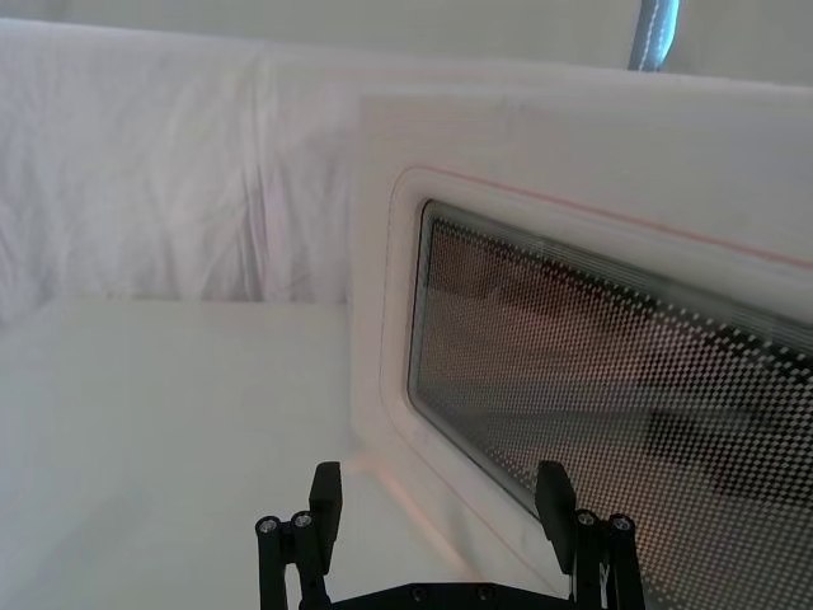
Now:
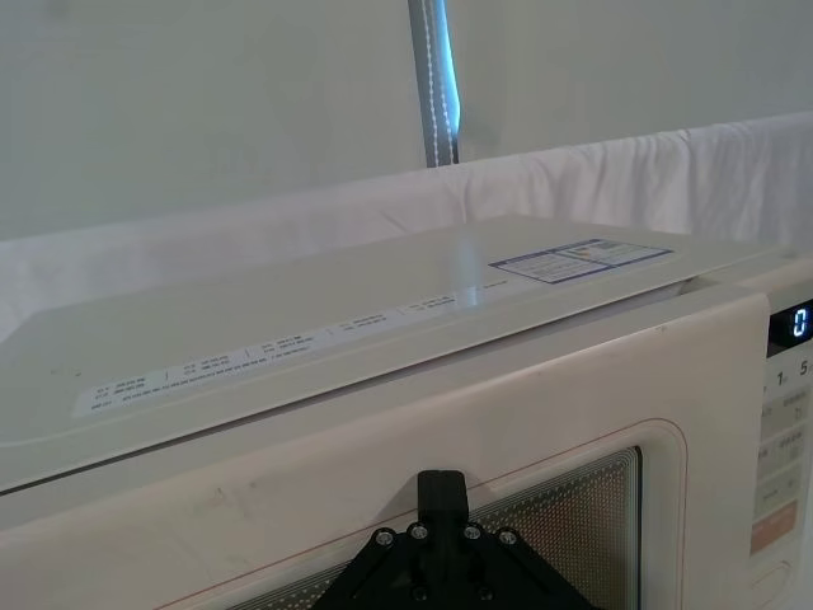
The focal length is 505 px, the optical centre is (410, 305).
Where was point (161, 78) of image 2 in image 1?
out of view
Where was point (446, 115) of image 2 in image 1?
[658, 43]
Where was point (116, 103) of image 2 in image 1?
out of view
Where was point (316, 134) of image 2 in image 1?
[539, 34]
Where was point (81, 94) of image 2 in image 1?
out of view
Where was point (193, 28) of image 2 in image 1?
out of view
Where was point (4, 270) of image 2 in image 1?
[326, 63]
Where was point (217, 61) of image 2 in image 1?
out of view
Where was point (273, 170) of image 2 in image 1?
[494, 58]
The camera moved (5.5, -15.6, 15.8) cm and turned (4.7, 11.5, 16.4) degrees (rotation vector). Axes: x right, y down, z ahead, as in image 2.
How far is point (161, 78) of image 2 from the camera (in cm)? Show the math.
In image 1: out of view, so can't triangulate
Depth by eye ≈ 65.7 cm
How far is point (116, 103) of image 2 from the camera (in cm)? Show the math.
In image 1: out of view, so can't triangulate
Depth by eye ≈ 64.4 cm
